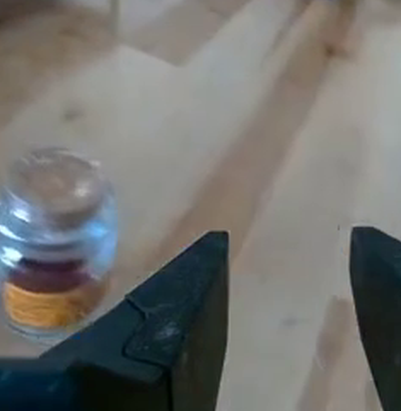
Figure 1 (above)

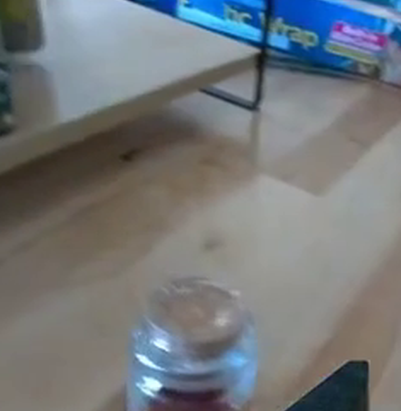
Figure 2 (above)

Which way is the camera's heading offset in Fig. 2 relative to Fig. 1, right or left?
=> Left.
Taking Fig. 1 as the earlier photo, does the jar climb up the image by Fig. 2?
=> No.
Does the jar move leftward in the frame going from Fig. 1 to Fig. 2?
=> No.
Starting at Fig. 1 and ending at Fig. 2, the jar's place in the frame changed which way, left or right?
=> Right.
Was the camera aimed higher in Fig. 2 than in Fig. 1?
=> Yes.
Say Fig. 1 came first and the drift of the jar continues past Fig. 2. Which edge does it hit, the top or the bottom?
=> The bottom.
